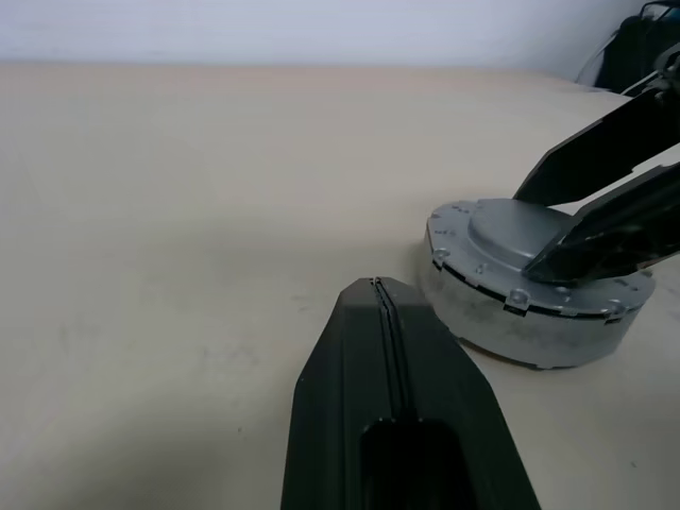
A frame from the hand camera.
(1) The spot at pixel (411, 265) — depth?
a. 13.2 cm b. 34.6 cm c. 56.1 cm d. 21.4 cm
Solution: d. 21.4 cm
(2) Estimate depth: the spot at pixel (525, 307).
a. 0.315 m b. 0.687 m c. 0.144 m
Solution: c. 0.144 m
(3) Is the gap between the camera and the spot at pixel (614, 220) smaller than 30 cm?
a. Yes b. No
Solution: a. Yes
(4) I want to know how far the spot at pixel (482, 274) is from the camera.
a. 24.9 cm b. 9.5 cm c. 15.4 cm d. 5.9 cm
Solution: c. 15.4 cm
